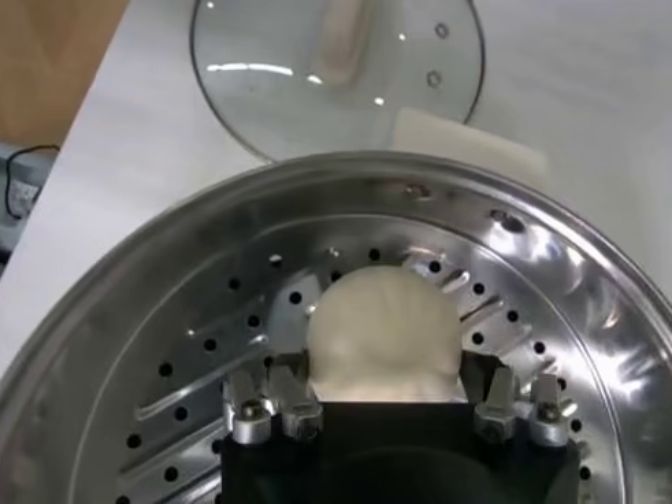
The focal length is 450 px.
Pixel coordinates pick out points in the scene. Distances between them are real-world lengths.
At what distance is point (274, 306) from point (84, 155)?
0.268 metres

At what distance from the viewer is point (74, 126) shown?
0.410m

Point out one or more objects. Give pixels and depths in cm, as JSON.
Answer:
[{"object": "perforated floor", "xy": [208, 370], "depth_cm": 24.1}]

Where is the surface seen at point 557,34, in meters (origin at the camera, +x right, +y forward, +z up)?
(0.235, 0.459, 0.230)

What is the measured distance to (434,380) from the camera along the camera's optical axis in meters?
0.218

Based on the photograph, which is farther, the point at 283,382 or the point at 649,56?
the point at 649,56

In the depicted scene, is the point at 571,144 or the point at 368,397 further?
the point at 571,144

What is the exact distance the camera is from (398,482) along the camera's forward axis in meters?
0.122

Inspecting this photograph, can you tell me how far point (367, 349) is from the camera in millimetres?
220

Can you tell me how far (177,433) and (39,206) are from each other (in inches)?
10.72

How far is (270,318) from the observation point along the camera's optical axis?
0.826 ft

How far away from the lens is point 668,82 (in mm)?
455

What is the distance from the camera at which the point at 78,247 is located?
388mm

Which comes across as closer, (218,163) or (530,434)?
(530,434)

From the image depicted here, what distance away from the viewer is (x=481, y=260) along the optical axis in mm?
242

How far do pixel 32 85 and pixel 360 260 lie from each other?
1.295m

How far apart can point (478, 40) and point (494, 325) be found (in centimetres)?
33.7

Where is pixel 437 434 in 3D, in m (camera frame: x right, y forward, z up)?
(0.034, 0.146, -0.061)
